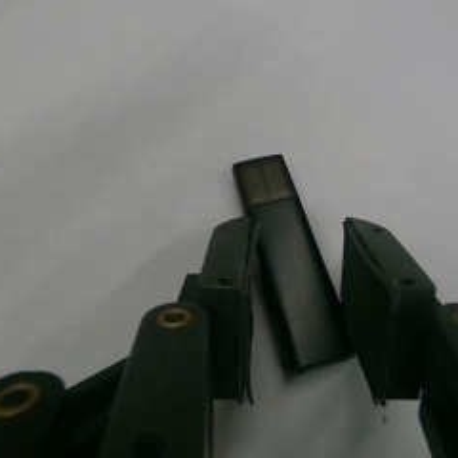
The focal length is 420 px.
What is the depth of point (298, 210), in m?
0.102
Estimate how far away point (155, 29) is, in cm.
15.4
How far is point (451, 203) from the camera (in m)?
0.127
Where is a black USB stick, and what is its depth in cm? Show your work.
Pixel: (298, 289)
Opposite edges: (260, 270), (319, 254)
Size in pixels = √((319 − 260)² + (270 − 254)²) = 61 px
Real size ≈ 1.4 cm
Distance = focal length × real size / size in pixels = 420 × 1.4 / 61 = 9.6 cm
